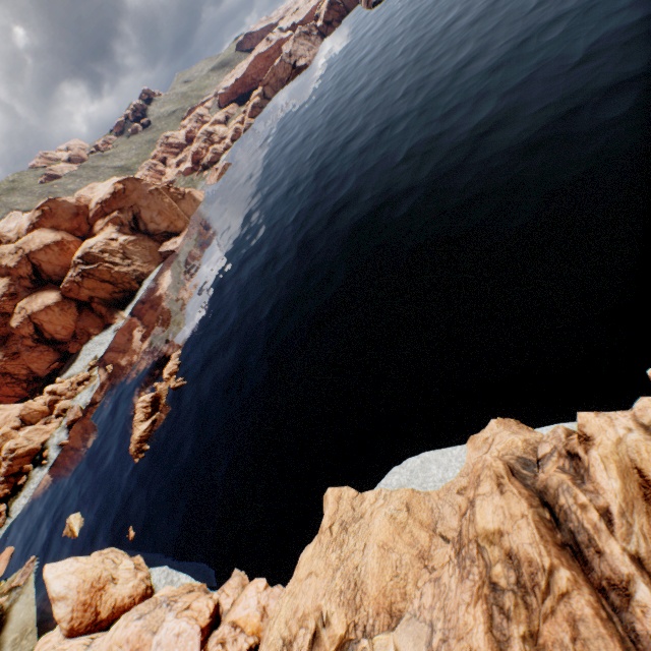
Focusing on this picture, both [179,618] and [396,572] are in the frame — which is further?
[179,618]

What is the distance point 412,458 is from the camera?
22734 mm

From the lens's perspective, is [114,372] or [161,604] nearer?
[161,604]

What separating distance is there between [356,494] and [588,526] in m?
18.0

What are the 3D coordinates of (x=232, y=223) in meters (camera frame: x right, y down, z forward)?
(-21.16, -23.24, 74.00)

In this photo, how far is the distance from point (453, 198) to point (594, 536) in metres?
33.3

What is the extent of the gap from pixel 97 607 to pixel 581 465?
118 ft

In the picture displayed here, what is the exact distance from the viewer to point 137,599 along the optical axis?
90.9 feet

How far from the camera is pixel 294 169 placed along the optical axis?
68.4 meters

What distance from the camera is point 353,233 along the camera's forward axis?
139ft

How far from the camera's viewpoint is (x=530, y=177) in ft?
97.6

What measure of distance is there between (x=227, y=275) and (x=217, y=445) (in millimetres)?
33296

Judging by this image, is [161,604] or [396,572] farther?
[161,604]

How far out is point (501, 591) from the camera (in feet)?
28.6

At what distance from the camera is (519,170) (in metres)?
31.0

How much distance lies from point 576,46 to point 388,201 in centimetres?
2507

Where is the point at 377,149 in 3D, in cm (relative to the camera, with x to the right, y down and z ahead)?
(815, -2747, 5066)

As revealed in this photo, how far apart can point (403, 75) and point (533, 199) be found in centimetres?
4750

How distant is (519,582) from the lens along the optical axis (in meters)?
8.44

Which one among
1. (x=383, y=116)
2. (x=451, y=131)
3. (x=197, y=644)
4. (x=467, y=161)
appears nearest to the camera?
(x=197, y=644)

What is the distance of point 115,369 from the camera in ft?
226

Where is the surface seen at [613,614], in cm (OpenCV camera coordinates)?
(584, 586, 659)

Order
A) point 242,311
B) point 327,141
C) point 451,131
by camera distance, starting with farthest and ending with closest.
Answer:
1. point 327,141
2. point 242,311
3. point 451,131
